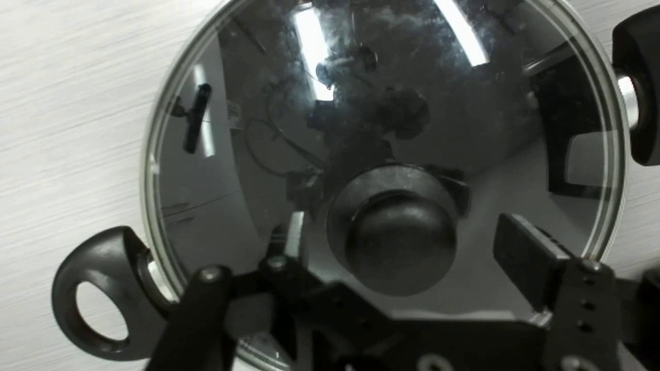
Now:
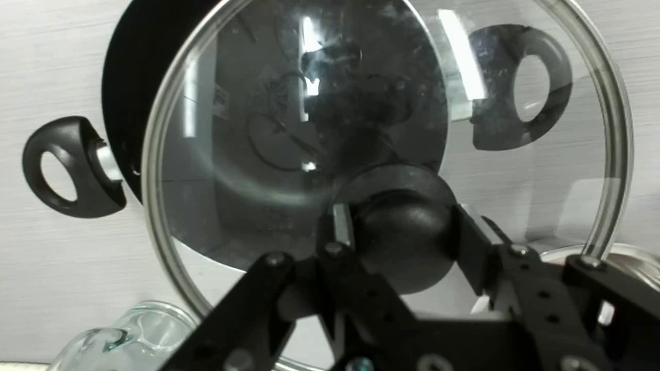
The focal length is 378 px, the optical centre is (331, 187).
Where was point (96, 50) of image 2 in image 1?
[119, 143]
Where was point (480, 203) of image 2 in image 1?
[600, 231]
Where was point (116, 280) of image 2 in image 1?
out of view
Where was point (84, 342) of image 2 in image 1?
out of view
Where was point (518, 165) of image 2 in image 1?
[637, 176]
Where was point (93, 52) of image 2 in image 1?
[115, 146]
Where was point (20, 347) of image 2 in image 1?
out of view
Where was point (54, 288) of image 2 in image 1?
out of view
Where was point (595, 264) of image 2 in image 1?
on the gripper
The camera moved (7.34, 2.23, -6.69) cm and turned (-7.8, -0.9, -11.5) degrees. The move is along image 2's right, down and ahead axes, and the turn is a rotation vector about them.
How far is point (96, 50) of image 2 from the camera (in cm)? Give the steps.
Match in image 1: (119, 143)
Lens distortion: small
With the camera's turn undone = (119, 143) rotated by (7.8, 0.9, 11.5) degrees = (138, 48)
Parallax in x = 138 - 96 = 42 px
Pixels from centre = 138 - 331 = -193 px
Depth = (focal length · move right - pixels from centre · move ahead) / parallax = (378 · 7.34 - (-193) · (-6.69)) / 42 = (2774.52 - 1291.17) / 42 = 1483.35 / 42 = 35.3 cm
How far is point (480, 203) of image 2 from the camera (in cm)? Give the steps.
Match in image 1: (600, 231)
Lens distortion: small
With the camera's turn undone = (600, 231) rotated by (7.8, 0.9, 11.5) degrees = (596, 233)
Parallax in x = 596 - 480 = 116 px
Pixels from centre = 596 - 331 = 265 px
Depth = (focal length · move right - pixels from centre · move ahead) / parallax = (378 · 7.34 - 265 · (-6.69)) / 116 = (2774.52 - (-1772.85)) / 116 = 4547.37 / 116 = 39.2 cm
